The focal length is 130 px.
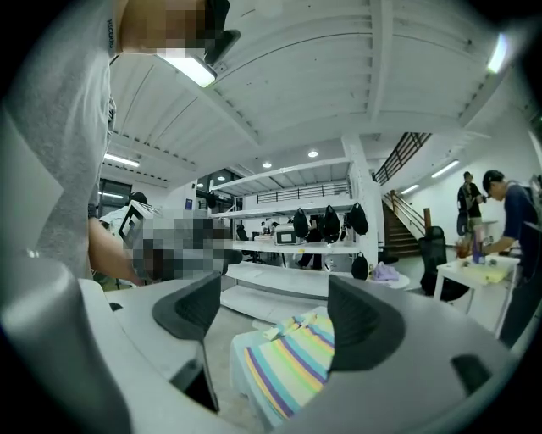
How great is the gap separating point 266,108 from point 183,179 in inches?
124.64

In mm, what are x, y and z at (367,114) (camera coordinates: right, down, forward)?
(1415, -1479, 1361)

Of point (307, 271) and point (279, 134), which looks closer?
point (307, 271)

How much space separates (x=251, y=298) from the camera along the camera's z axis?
5.526ft

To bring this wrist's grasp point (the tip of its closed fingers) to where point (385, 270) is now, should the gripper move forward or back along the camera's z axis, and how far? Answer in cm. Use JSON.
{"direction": "forward", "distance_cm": 85.4}

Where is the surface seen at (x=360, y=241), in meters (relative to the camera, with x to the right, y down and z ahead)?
(1.005, 0.316, 1.297)

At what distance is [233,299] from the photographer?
64.37 inches

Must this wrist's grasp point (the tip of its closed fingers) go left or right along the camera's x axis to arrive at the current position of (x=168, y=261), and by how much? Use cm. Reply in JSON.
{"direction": "left", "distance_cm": 12.9}

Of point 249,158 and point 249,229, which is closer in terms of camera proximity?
point 249,158

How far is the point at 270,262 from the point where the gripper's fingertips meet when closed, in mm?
3711

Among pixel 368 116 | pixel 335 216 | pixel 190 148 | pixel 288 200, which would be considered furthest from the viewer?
pixel 288 200

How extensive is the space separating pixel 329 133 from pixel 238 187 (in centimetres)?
162.3

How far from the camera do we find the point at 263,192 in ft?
7.089

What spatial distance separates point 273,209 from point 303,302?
1339 millimetres

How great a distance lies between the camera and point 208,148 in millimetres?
2314

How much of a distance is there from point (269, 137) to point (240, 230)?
238.6cm

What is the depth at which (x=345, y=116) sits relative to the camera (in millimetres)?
1551

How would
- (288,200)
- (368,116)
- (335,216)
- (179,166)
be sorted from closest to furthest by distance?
(335,216), (368,116), (179,166), (288,200)

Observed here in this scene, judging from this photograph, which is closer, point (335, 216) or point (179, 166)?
point (335, 216)

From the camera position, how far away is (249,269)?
1.682 m

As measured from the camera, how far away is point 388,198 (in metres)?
4.468

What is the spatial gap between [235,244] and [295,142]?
5.886 ft

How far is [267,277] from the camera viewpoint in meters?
1.434

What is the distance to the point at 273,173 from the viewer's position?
1386 millimetres

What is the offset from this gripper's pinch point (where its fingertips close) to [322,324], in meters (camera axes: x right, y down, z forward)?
(0.283, 0.569, 0.457)

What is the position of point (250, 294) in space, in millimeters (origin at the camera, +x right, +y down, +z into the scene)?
(-361, 1271, 1806)

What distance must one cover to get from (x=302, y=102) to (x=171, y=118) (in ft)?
6.348
